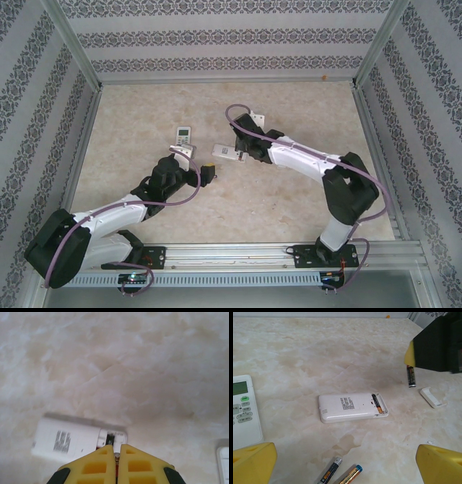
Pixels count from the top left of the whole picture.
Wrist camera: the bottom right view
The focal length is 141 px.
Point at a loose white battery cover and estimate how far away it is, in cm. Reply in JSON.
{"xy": [433, 397], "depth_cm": 33.7}
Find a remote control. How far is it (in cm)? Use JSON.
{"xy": [347, 407], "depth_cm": 24.4}
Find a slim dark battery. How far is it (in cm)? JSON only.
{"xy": [410, 377], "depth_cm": 19.2}
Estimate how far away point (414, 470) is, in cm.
21.8
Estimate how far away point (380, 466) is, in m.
0.21
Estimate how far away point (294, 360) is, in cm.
31.6
